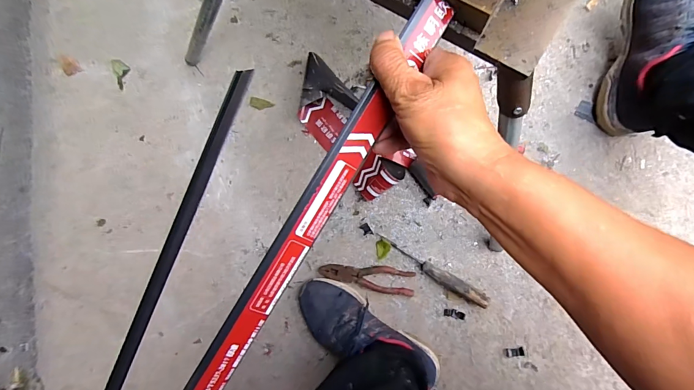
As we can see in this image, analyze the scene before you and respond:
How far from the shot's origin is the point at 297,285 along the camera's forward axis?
687 millimetres

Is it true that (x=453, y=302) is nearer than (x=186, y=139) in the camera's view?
Yes

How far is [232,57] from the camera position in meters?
0.70

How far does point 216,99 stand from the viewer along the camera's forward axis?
70.8 centimetres

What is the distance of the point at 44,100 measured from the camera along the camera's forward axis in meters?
0.77

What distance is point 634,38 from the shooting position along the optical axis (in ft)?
1.72

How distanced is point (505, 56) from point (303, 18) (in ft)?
1.57

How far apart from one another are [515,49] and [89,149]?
809mm

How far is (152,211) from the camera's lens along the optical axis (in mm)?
720

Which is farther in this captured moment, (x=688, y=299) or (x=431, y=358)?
(x=431, y=358)

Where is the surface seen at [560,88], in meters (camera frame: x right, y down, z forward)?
(0.365, -0.182, 0.607)

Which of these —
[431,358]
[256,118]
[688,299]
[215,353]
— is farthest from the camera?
[256,118]

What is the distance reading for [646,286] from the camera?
196 millimetres

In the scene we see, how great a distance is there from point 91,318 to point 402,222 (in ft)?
2.30

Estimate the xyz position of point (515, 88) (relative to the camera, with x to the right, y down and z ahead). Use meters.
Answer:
(0.167, -0.105, 0.351)

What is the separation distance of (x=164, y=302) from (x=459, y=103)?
28.53 inches

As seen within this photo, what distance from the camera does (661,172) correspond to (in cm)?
58.2

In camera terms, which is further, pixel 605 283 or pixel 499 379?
pixel 499 379

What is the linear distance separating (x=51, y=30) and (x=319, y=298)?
79.3cm

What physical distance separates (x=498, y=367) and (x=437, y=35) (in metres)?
0.59

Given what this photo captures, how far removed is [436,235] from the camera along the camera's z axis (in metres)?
0.65

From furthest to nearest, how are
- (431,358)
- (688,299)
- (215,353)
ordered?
(431,358), (215,353), (688,299)

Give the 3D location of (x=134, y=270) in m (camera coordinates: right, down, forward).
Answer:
(-0.435, 0.155, 0.726)
